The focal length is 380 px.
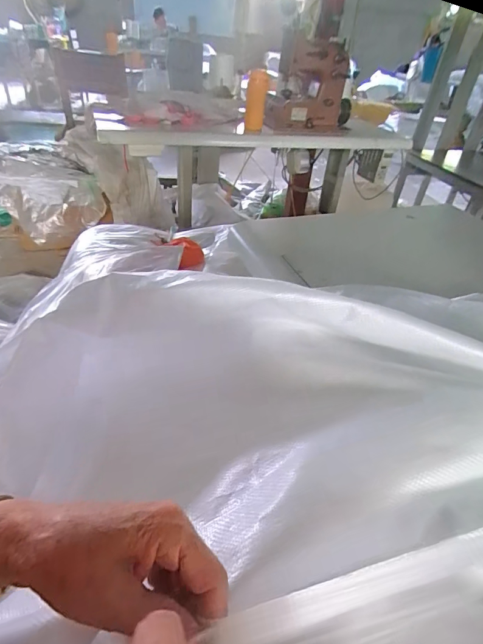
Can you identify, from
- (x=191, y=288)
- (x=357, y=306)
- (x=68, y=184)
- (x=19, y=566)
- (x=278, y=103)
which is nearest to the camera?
(x=19, y=566)

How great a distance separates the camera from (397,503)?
253mm

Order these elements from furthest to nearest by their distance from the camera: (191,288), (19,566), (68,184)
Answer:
(68,184), (191,288), (19,566)

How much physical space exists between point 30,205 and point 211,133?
89.9 cm

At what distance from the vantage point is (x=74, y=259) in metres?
1.027

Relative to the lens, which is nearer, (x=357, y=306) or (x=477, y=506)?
(x=477, y=506)

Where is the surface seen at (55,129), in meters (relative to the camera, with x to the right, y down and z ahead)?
(-1.056, -1.094, 2.150)

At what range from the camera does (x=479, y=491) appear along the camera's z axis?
0.266 m

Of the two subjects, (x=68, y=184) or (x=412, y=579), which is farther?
(x=68, y=184)

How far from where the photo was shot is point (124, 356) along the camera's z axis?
52.3cm

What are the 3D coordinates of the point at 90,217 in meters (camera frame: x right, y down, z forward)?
(-0.654, -0.452, 1.638)

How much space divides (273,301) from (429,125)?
1.728 metres

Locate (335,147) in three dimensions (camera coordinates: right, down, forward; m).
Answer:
(0.350, -0.651, 1.409)

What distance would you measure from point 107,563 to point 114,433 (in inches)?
16.26

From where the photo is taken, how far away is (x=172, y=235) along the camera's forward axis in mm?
1100

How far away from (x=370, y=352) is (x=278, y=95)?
131.3 cm

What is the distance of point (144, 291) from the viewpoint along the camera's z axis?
1.280 feet

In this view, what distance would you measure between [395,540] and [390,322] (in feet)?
0.568

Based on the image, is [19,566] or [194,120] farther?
[194,120]

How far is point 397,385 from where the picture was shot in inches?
12.44

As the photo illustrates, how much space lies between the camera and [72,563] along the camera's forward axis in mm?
186

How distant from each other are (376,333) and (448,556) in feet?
0.583

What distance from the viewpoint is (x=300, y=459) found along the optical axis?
0.280 meters
